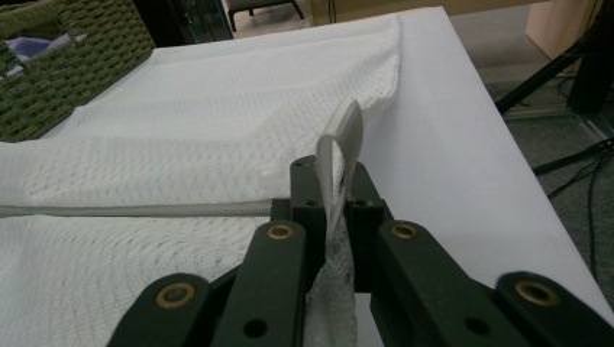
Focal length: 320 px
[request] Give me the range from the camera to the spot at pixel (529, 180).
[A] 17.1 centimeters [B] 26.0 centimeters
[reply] A
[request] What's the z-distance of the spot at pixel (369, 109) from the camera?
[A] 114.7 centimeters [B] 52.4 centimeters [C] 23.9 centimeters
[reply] C
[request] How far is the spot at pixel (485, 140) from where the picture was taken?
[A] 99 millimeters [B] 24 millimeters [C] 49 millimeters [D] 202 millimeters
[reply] D
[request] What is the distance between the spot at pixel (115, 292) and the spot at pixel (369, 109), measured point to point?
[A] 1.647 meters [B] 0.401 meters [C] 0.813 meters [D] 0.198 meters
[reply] D
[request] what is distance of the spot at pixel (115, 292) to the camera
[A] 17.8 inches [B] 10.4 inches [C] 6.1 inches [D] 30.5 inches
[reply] C
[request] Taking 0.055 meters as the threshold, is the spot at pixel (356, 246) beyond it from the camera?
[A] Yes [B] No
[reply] A
